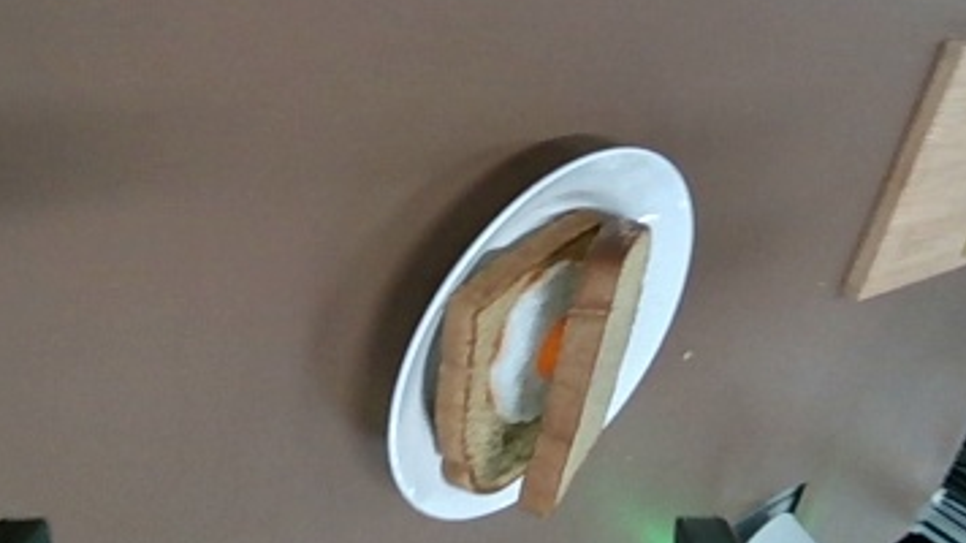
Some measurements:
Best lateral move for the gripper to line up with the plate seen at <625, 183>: right.
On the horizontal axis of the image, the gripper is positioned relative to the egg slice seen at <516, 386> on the left.
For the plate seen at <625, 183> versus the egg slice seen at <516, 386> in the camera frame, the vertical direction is up.
